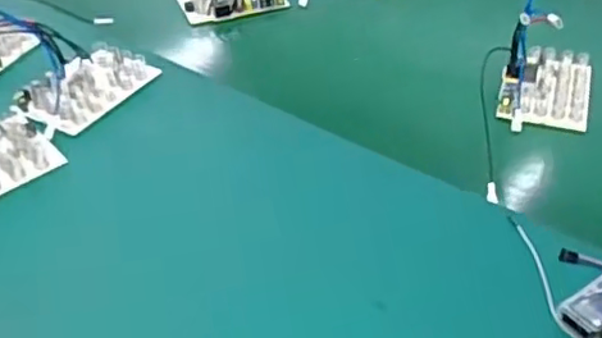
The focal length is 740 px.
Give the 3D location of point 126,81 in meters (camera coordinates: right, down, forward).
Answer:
(-0.180, -0.091, 0.781)

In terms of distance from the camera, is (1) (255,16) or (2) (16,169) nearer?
(2) (16,169)

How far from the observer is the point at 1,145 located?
0.694 m

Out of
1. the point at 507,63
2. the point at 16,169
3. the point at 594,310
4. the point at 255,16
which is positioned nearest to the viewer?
the point at 594,310

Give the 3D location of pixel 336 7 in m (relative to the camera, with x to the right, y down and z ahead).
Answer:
(0.045, -0.203, 0.929)

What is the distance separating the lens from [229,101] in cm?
74.2

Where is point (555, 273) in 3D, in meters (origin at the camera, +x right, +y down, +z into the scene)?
(0.195, 0.080, 0.559)

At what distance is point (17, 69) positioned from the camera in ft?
2.655

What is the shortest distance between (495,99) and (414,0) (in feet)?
0.859

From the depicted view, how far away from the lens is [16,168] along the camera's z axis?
0.678 meters

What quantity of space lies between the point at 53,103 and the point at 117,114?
0.063m

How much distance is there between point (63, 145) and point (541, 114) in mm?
462

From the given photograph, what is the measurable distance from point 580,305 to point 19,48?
641 mm

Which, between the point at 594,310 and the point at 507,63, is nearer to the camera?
the point at 594,310

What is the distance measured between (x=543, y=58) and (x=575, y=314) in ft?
1.188

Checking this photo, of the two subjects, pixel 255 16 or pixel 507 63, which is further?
pixel 255 16

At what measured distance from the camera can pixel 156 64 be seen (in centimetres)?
81.1

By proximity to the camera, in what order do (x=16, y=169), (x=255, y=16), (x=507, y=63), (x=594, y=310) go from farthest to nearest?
1. (x=255, y=16)
2. (x=507, y=63)
3. (x=16, y=169)
4. (x=594, y=310)

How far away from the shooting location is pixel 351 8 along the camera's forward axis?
0.932 meters

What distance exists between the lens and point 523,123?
0.713m

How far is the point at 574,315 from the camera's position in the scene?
0.505 m

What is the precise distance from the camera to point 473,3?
0.949 metres

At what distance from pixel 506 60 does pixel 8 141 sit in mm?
488
